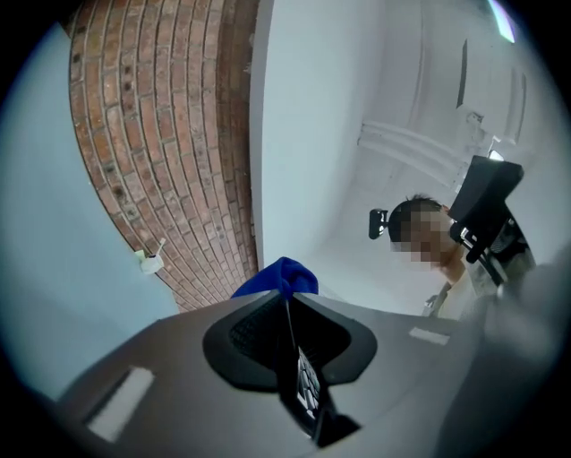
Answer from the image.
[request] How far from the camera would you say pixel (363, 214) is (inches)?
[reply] ~79.0 inches
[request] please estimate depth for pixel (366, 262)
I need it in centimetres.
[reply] ~213.1 centimetres
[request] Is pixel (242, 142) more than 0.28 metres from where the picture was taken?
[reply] yes
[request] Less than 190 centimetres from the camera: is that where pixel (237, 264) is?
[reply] yes
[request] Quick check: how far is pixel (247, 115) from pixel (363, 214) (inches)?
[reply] ~82.8 inches
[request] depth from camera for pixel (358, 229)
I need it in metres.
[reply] ~2.184 metres
